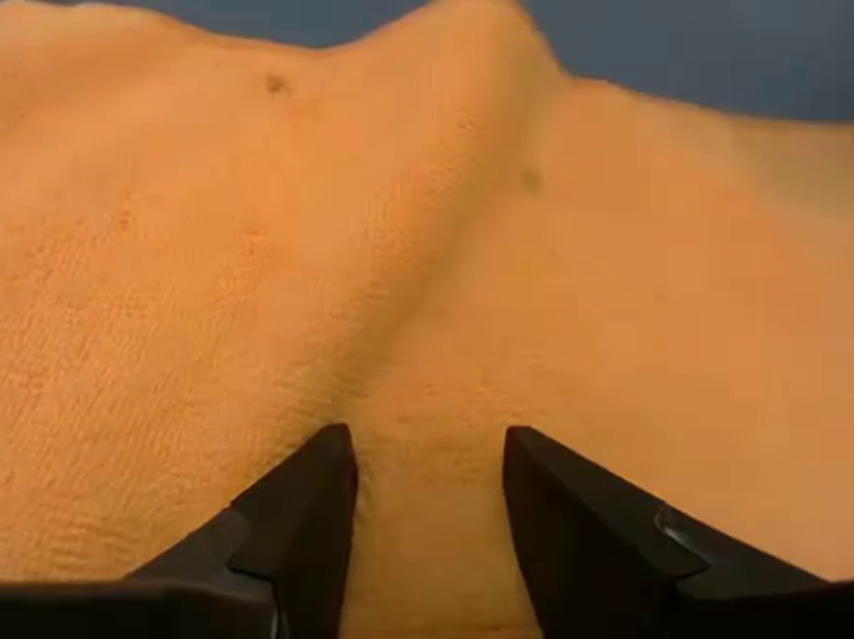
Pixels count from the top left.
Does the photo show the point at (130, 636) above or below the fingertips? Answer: Below.
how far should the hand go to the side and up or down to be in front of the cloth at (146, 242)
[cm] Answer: 5.8 centimetres left and 3.2 centimetres up.
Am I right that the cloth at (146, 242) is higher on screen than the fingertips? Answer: Yes.
